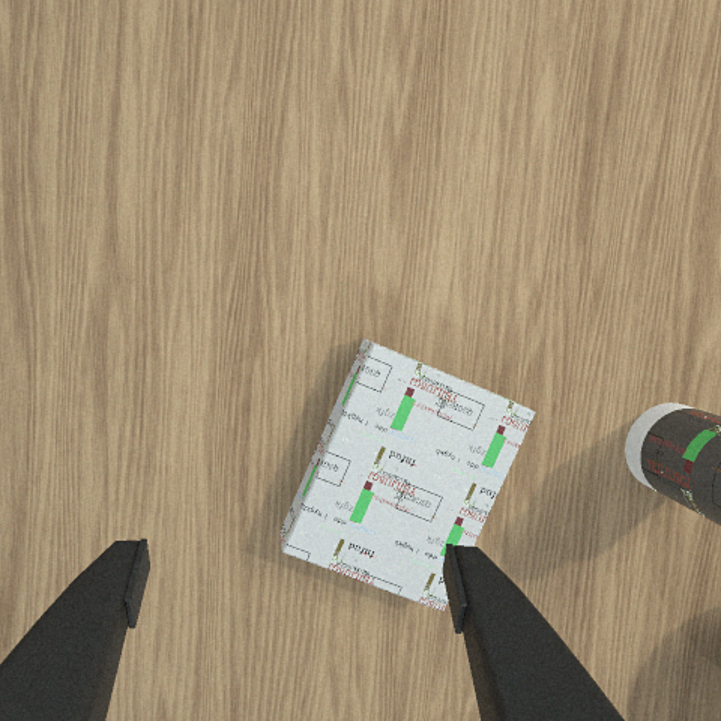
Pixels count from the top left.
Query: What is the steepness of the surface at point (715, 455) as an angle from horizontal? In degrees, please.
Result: About 90 degrees
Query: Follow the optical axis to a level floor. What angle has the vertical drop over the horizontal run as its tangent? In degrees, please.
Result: About 77 degrees
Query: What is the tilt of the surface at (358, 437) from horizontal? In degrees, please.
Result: About 0 degrees
